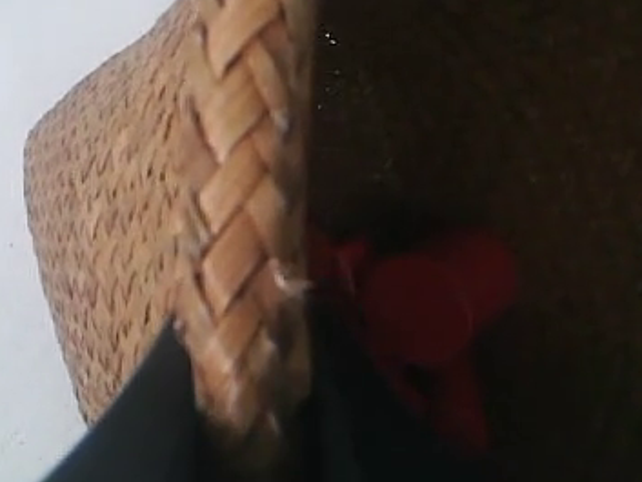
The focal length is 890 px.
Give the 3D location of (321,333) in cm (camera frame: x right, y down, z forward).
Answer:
(0.0, 1.0, 10.5)

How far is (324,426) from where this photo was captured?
0.089 meters

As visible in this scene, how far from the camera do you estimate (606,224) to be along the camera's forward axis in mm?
228

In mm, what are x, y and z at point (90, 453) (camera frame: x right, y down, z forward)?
(-21, 19, 82)

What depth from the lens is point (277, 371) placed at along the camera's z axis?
0.085 metres

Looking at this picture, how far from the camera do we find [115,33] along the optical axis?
1.575 feet

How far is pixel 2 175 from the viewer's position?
430 millimetres

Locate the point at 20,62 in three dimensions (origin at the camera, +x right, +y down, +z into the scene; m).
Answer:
(-0.160, -0.094, 0.460)

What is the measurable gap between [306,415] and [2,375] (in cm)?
33.0

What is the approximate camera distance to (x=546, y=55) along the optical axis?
0.227 meters

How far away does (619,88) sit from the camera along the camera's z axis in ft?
0.721

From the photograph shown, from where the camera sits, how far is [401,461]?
8.2 cm

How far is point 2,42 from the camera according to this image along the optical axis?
46.3 cm
